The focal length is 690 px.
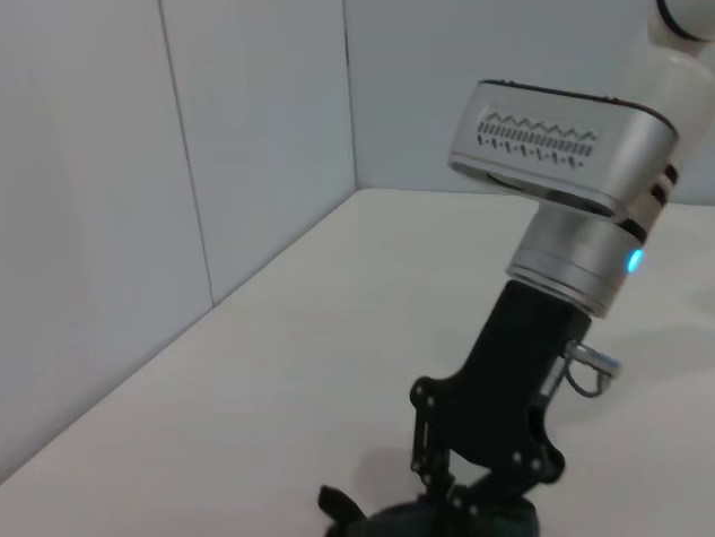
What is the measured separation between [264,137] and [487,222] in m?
0.302

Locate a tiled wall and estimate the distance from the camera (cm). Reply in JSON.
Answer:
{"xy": [166, 166], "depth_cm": 60.6}

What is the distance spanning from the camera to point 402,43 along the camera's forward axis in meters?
0.905

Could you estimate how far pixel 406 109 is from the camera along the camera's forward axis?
94.3 cm

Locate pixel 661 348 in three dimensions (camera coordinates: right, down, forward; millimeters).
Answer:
(255, 67, 585)

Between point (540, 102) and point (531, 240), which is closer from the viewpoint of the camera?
point (540, 102)

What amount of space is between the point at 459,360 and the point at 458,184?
43.3 centimetres

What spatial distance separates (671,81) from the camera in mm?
345

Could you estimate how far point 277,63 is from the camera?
2.501 feet

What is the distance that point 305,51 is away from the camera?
0.819 m

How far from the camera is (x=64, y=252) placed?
1.683 feet

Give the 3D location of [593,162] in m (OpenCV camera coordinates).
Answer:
(0.107, -0.048, 0.315)

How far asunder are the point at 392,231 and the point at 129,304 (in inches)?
14.74

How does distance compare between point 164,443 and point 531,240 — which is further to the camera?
point 164,443

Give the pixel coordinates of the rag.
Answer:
[448,523]

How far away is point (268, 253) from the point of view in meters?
0.793

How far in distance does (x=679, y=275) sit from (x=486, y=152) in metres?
0.453

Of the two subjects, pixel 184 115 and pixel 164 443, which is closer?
pixel 164 443

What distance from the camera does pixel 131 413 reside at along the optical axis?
54.4 cm
